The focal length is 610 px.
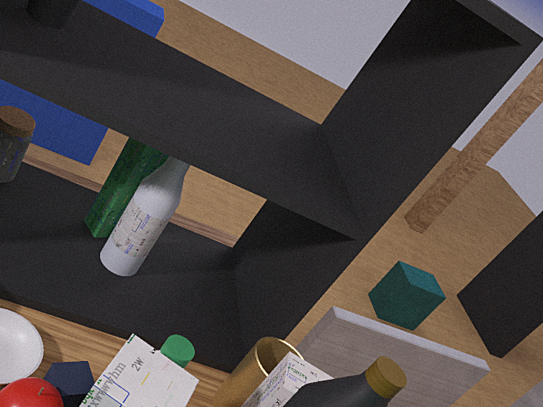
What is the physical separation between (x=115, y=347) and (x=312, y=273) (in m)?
0.273

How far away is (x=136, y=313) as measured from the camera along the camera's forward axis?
2.680 feet

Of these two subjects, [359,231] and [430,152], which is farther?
[359,231]

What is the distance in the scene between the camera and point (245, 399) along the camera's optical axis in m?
0.753

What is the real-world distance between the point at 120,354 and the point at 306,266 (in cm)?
37.0

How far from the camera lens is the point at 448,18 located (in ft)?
2.488

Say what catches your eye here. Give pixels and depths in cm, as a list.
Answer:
- cube [71, 381]: 64.5 cm
- bottle [145, 218]: 80.6 cm
- jar [4, 144]: 81.7 cm

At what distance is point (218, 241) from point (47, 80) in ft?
1.744

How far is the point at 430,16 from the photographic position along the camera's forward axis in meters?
0.798

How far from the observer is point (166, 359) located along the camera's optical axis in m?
0.520

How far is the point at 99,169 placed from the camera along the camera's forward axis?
2416 millimetres

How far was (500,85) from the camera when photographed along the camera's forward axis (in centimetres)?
64.2

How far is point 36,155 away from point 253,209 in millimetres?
1042

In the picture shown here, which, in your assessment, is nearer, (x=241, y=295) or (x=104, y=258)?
(x=104, y=258)

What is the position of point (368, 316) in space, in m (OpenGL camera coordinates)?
(0.428, -0.501, -2.717)

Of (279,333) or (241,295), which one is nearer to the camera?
(279,333)

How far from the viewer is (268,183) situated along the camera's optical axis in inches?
27.05

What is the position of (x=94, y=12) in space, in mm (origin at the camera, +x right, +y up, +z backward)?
(-235, 255, -795)
